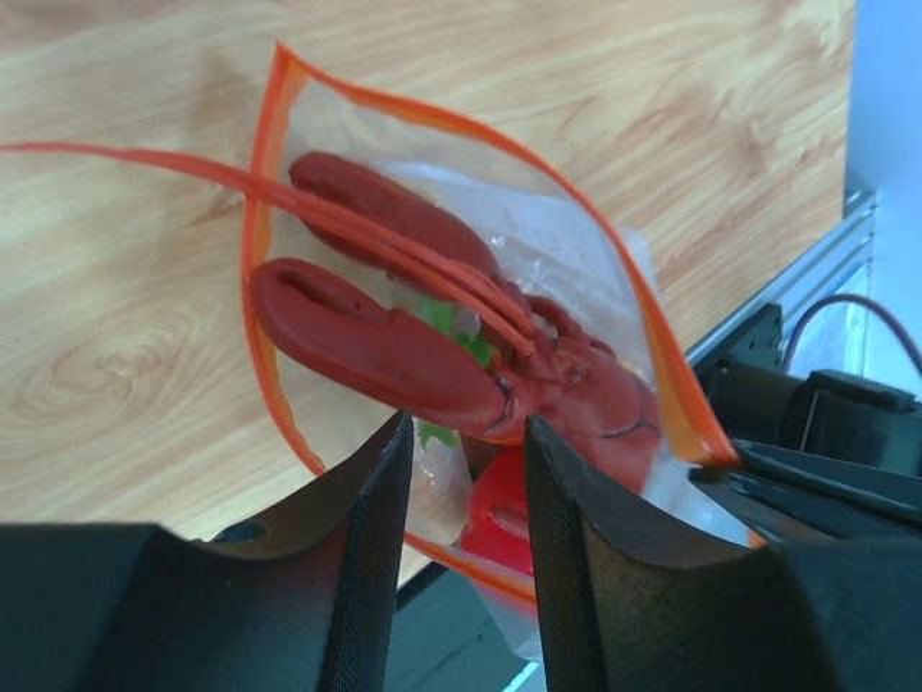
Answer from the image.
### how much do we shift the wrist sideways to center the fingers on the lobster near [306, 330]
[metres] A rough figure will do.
That's 0.04 m left.

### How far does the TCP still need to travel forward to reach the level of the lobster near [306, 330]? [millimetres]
I'd say 16 mm.

